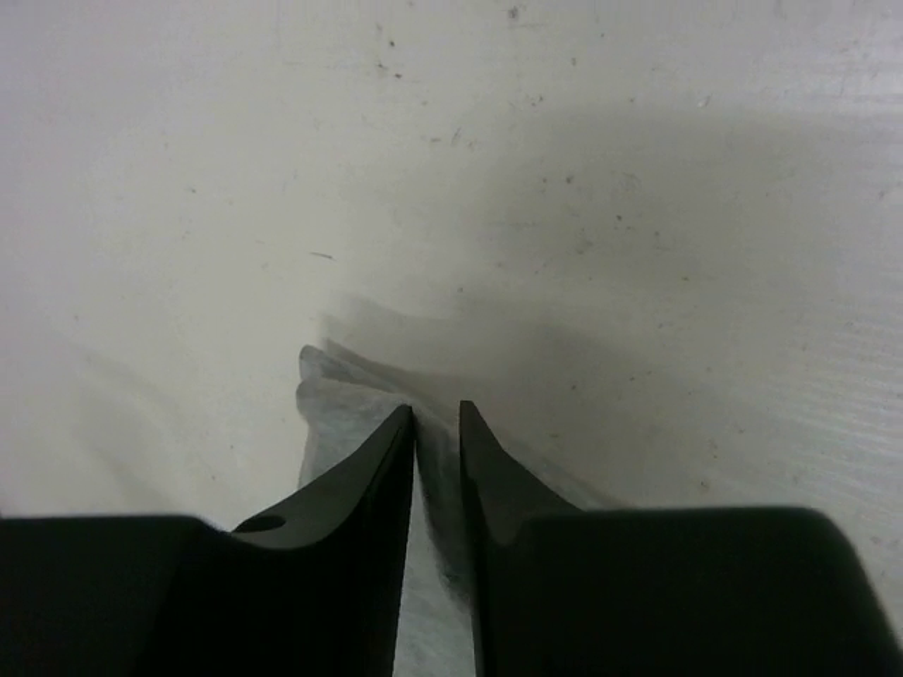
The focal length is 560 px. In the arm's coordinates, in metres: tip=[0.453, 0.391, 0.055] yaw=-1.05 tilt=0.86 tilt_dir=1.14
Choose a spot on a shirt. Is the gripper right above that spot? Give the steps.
Shirt: pixel (339, 409)
Where the gripper would land: (485, 390)
Offset right in the image ≈ -0.054 m
Offset up in the image ≈ -0.013 m
Image right, in the arm's axes = (cos(yaw), sin(yaw)) = (cos(-1.05), sin(-1.05)) = (0.498, -0.867)
Image up, in the arm's axes = (-sin(yaw), cos(yaw)) = (0.867, 0.498)
Move = offset right * image right + offset up * image up = -0.054 * (0.498, -0.867) + (-0.013) * (0.867, 0.498) = (-0.038, 0.040) m
Target = tip + move = (0.453, 0.391) + (-0.038, 0.040) = (0.415, 0.431) m
Length of the move = sqrt((-0.038)^2 + 0.040^2) = 0.055 m
Lined up (within 0.02 m)? 0.055 >= 0.02, so no
